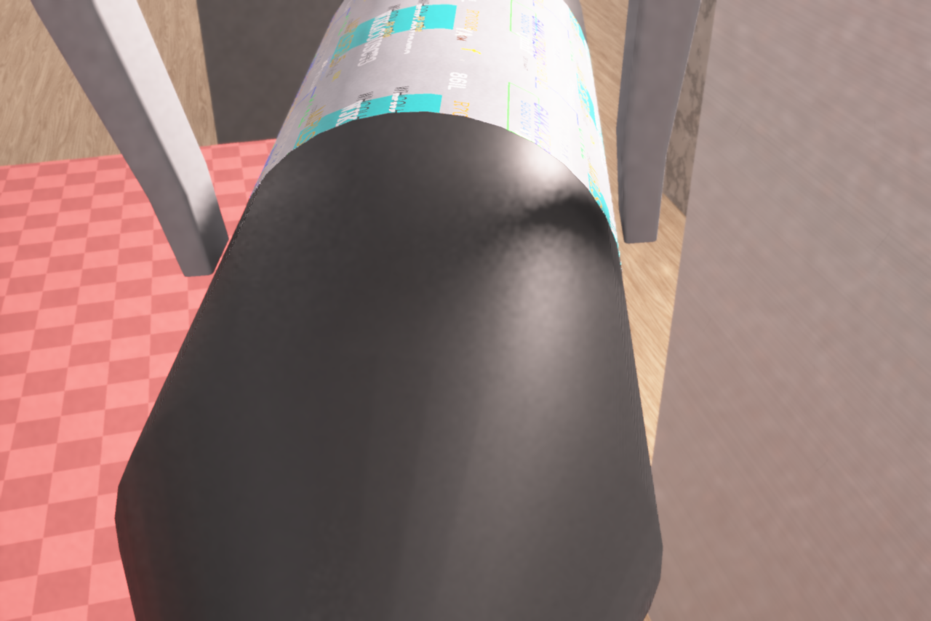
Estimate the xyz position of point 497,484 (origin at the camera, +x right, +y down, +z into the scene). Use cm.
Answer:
(0.4, 2.3, 12.7)

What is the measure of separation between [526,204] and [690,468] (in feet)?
3.520

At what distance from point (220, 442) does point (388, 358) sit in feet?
0.083

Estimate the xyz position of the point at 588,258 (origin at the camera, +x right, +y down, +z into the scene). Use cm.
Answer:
(2.3, -1.0, 17.8)

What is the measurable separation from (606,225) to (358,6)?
0.110m

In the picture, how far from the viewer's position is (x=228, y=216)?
79.3 centimetres

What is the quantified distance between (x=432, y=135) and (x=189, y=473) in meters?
0.083

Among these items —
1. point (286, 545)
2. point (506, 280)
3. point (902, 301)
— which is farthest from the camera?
point (902, 301)

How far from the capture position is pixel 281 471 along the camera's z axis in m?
0.126

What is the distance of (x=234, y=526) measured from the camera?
12.5 centimetres

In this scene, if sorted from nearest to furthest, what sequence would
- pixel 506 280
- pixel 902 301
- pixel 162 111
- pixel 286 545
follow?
pixel 286 545
pixel 506 280
pixel 162 111
pixel 902 301

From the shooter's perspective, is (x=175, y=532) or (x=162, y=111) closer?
(x=175, y=532)

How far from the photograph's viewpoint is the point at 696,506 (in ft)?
3.906

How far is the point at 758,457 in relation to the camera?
3.347 ft

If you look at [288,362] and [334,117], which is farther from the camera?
[334,117]

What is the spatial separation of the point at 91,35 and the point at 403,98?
0.198 feet

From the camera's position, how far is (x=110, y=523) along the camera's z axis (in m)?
0.506

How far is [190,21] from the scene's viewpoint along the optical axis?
382.1 centimetres

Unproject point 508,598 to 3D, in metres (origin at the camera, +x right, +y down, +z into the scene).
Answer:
(0.005, 0.036, 0.122)

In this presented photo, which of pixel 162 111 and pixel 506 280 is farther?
pixel 162 111

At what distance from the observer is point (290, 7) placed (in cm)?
202.8

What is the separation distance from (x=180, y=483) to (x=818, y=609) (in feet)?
3.066

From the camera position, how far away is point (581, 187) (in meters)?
0.199
